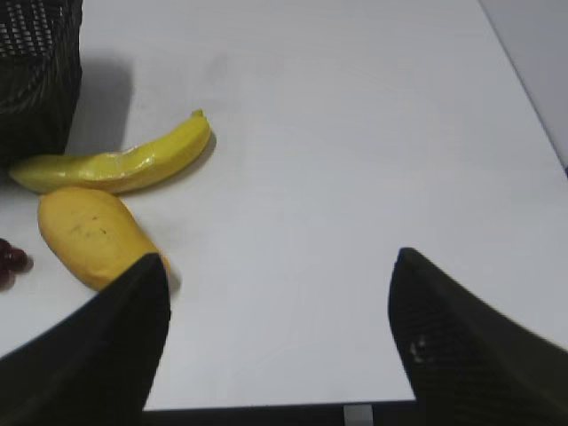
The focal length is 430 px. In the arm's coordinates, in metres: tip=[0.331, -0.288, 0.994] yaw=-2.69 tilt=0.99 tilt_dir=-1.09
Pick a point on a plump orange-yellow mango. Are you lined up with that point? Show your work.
Plump orange-yellow mango: at (96, 234)
Going straight down, the gripper lands at: (292, 401)
Offset right in the picture ≈ -0.139 m
Offset up in the picture ≈ 0.107 m
Picture right, in the arm's axes = (cos(yaw), sin(yaw)) = (cos(-2.69), sin(-2.69)) = (-0.900, -0.436)
Picture up, in the arm's axes = (-sin(yaw), cos(yaw)) = (0.436, -0.900)
Move = offset right × picture right + offset up × picture up = -0.139 × (-0.900, -0.436) + 0.107 × (0.436, -0.900) = (0.172, -0.036) m
Target = tip + move = (0.331, -0.288) + (0.172, -0.036) = (0.503, -0.324) m
Distance to move = √(0.172² + (-0.036)²) = 0.176 m
Lined up (within 0.02 m)? 0.176 ≥ 0.02, so no
